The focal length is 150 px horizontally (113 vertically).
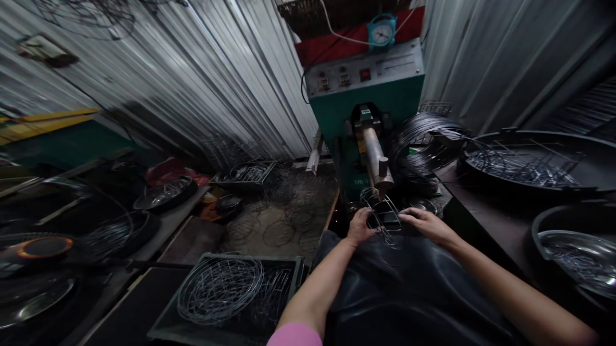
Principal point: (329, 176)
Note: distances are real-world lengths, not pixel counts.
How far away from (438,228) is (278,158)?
147.8cm

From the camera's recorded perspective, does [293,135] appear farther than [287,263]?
Yes

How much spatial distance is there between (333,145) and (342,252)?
51.7cm

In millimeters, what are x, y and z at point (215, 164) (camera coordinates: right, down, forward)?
(-1092, -148, 1458)

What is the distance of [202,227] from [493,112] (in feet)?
8.286

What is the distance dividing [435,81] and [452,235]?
1214 millimetres

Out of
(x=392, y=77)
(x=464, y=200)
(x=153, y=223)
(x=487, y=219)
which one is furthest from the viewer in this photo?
(x=153, y=223)

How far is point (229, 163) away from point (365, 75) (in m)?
1.483

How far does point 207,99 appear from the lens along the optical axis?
1116 millimetres

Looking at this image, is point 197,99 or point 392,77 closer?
point 392,77

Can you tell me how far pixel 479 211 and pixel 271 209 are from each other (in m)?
1.407

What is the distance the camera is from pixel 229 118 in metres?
1.251

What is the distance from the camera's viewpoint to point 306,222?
1133 millimetres

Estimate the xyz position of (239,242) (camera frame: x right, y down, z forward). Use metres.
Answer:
(-0.705, 0.696, 1.203)

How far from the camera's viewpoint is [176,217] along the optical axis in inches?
45.17

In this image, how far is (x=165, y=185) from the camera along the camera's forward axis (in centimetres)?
130.4

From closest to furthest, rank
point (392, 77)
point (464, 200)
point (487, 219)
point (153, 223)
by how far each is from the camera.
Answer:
point (392, 77) < point (487, 219) < point (464, 200) < point (153, 223)

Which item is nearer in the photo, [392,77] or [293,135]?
[392,77]

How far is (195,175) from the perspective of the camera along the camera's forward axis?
1.645m

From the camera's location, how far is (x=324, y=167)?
4.348 ft

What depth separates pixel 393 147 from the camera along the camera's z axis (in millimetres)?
524

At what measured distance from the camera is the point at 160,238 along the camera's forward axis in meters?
0.990

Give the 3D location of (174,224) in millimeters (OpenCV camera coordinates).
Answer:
(-1109, 463, 1090)
